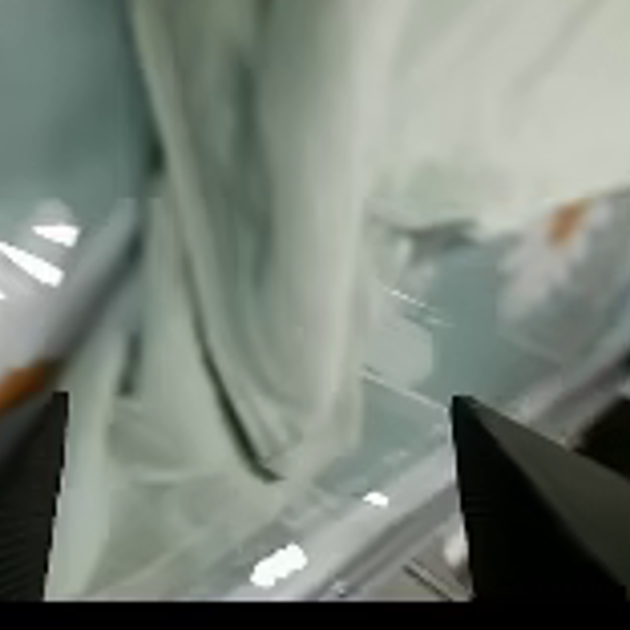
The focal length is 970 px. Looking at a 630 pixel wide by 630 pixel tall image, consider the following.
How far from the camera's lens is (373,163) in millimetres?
291

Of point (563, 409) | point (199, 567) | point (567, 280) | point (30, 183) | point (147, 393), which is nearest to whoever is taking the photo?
point (30, 183)

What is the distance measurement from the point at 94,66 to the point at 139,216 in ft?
0.136

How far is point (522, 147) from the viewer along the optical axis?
1.210ft

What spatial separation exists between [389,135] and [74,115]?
0.123 meters

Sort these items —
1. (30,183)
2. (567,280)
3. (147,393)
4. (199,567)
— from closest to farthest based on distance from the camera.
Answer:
1. (30,183)
2. (147,393)
3. (199,567)
4. (567,280)

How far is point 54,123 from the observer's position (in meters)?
0.187

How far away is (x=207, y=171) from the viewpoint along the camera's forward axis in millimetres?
232

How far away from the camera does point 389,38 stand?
26.1 centimetres

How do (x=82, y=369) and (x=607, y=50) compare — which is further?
(x=607, y=50)

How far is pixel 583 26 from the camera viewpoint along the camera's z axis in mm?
358

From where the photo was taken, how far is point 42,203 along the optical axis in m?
0.195

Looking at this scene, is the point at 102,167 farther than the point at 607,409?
No

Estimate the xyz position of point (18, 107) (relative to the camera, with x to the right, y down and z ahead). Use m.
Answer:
(-0.056, -0.039, 0.179)

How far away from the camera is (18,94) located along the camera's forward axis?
177 mm

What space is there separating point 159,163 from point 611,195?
337 mm

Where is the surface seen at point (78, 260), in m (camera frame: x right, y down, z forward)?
(-0.052, -0.012, 0.212)

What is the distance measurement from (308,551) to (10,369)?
0.758 feet

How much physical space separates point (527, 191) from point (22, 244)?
0.251 metres

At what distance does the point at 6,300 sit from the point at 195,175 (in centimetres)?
5.5

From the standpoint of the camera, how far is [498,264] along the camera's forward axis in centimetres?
42.1

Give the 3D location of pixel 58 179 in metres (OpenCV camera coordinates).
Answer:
(-0.052, -0.028, 0.195)

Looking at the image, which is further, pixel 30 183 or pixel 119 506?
pixel 119 506
